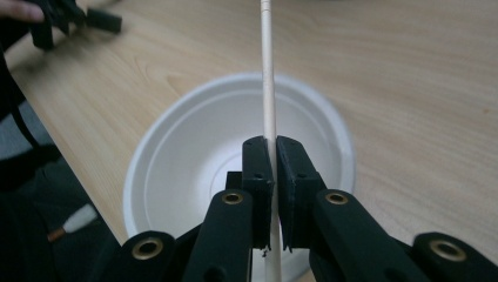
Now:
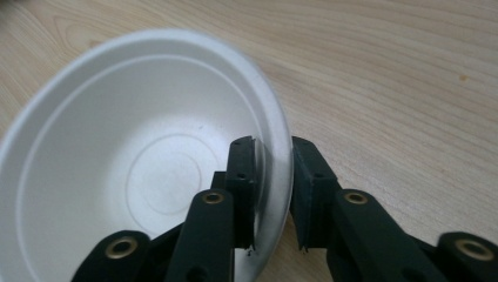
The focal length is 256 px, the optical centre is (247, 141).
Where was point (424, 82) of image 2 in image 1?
[454, 114]
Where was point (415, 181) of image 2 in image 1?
[452, 190]
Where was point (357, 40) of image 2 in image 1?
[395, 81]
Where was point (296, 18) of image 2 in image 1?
[343, 62]
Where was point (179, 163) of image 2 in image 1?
hidden
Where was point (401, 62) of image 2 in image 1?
[433, 98]
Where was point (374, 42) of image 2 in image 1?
[409, 83]
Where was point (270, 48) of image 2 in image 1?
[323, 85]
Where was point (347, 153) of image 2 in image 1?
[394, 167]
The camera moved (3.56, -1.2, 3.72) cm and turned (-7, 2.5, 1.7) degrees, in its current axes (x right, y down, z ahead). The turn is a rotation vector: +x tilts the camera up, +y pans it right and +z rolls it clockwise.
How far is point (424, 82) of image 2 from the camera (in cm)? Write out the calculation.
In image 1: (454, 114)
Lens distortion: small
Without the rotation = (454, 114) rotated by (7, -2.5, -1.7) degrees = (439, 77)
Shift in x = 439 - 424 = 15 px
Pixels from centre = 439 - 247 = 192 px
Depth = (focal length * move right - pixels from centre * move ahead) / shift = (256 * 3.56 - 192 * 3.72) / 15 = (911.36 - 714.24) / 15 = 197.12 / 15 = 13.1 cm
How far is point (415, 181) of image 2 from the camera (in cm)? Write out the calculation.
In image 1: (452, 190)
Lens distortion: small
Without the rotation = (452, 190) rotated by (7, -2.5, -1.7) degrees = (432, 151)
Shift in y = 151 - 181 = -30 px
Pixels from centre = 151 - 141 = 10 px
Depth = (focal length * move down - pixels from centre * move ahead) / shift = (256 * (-1.2) - 10 * 3.72) / (-30) = (-307.2 - 37.2) / (-30) = -344.4 / (-30) = 11.5 cm
